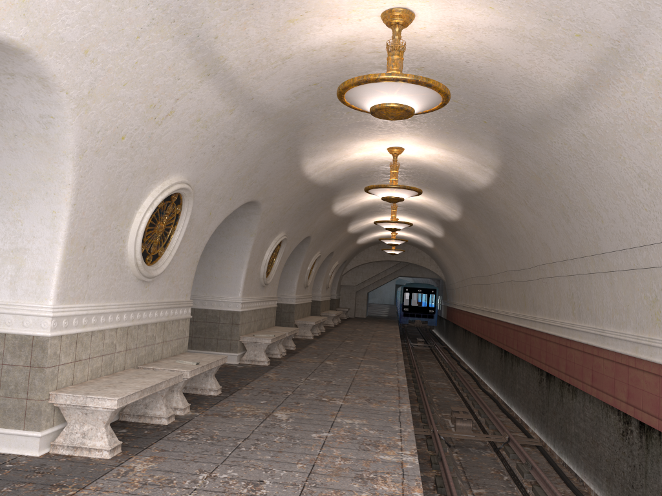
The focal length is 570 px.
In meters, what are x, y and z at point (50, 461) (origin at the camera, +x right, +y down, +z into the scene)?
(-2.24, 1.71, 4.58)

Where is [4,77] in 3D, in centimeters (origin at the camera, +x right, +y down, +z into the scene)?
(-221, -115, 388)

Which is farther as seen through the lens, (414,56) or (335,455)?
(414,56)

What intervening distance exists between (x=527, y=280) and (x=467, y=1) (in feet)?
25.7

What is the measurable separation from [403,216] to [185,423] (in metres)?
13.6

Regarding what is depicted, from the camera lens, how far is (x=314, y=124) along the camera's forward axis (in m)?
7.90

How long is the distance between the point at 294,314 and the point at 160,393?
10688 mm

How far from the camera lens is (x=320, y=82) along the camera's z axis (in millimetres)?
6536

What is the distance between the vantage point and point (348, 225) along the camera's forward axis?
1856cm

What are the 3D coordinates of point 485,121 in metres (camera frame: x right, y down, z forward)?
(1.99, -1.63, 7.38)

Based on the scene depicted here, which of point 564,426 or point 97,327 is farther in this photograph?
point 564,426

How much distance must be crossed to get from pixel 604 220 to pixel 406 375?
11.7 m

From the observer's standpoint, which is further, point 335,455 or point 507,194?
point 507,194

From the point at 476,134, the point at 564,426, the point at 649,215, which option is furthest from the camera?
the point at 564,426

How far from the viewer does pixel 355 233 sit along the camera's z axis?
21.3 m

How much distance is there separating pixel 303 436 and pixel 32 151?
3635 mm

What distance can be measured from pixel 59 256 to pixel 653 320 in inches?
231

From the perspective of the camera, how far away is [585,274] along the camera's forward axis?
804 centimetres

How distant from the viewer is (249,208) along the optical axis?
987 centimetres

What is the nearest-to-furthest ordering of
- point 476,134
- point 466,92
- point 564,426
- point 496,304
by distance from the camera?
point 466,92 → point 476,134 → point 564,426 → point 496,304

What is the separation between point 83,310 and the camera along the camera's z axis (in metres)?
5.25

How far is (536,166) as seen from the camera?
7.64 metres

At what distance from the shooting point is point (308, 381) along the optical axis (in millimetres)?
9230
